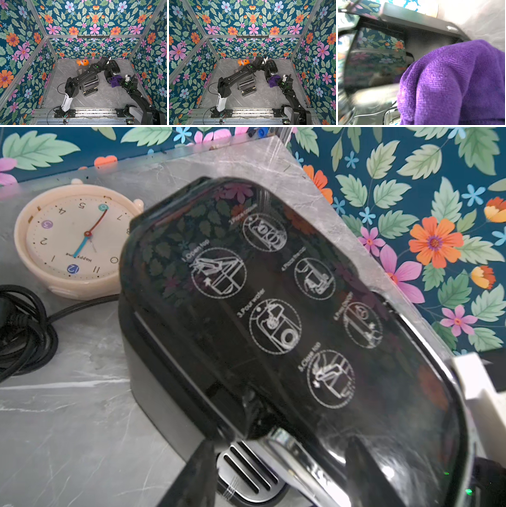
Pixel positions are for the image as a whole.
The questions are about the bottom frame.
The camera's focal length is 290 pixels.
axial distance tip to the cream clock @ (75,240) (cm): 23.9
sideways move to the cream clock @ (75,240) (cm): left by 22.9
